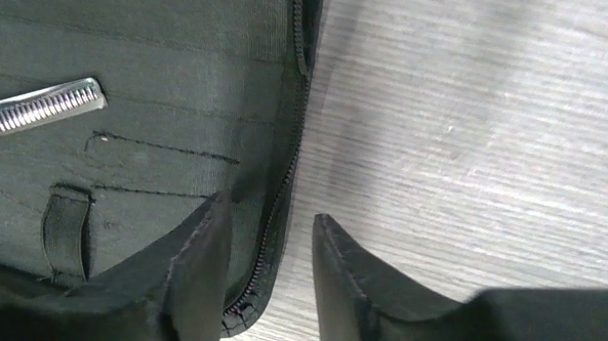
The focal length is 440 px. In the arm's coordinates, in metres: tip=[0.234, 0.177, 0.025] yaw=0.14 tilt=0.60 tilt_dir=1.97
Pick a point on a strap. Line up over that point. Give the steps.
Strap: at (64, 220)
Spot straight below the gripper: (269, 209)
Error right in the image: about -0.081 m
Error up in the image: about -0.009 m
Image right, in the arm's axes = (cos(yaw), sin(yaw)) = (cos(0.14), sin(0.14)) = (0.990, 0.140)
Image up, in the arm's axes = (-sin(yaw), cos(yaw)) = (-0.140, 0.990)
Move = error right * image right + error up * image up = -0.081 * (0.990, 0.140) + (-0.009) * (-0.140, 0.990) = (-0.079, -0.020) m
New position = tip + move = (0.234, 0.177) + (-0.079, -0.020) = (0.155, 0.157) m
Length of the move = sqrt((-0.079)^2 + (-0.020)^2) = 0.081 m
Lined up before moving (within 0.02 m)? 0.081 >= 0.02, so no
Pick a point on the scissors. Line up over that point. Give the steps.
Scissors: at (25, 112)
Spot straight below the gripper: (269, 209)
Error right in the image: about -0.090 m
Error up in the image: about 0.033 m
Image right, in the arm's axes = (cos(yaw), sin(yaw)) = (cos(0.14), sin(0.14)) = (0.990, 0.140)
Image up, in the arm's axes = (-sin(yaw), cos(yaw)) = (-0.140, 0.990)
Move = error right * image right + error up * image up = -0.090 * (0.990, 0.140) + 0.033 * (-0.140, 0.990) = (-0.094, 0.020) m
New position = tip + move = (0.234, 0.177) + (-0.094, 0.020) = (0.140, 0.197) m
Length of the move = sqrt((-0.094)^2 + 0.020^2) = 0.096 m
Lined up before moving (within 0.02 m)? 0.096 >= 0.02, so no
